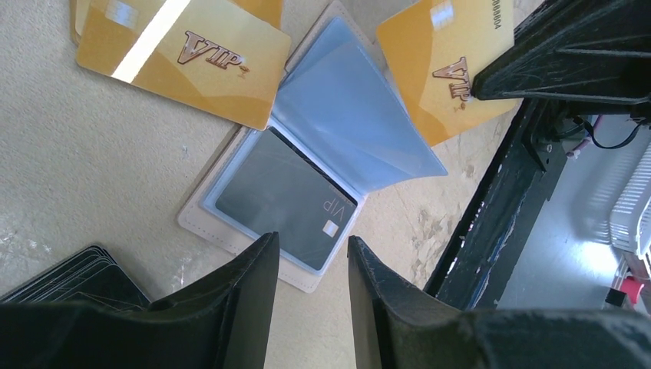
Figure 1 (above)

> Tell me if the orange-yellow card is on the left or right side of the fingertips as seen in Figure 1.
Right.
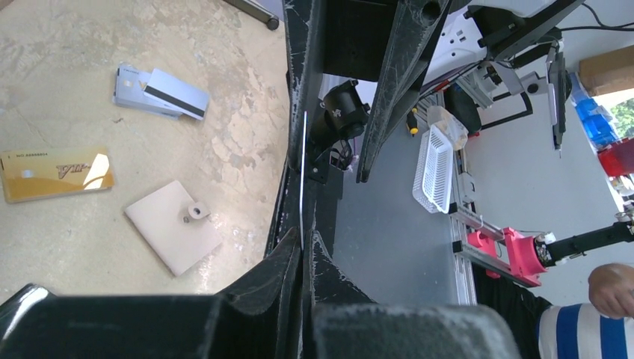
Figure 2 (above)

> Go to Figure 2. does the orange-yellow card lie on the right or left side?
Left.
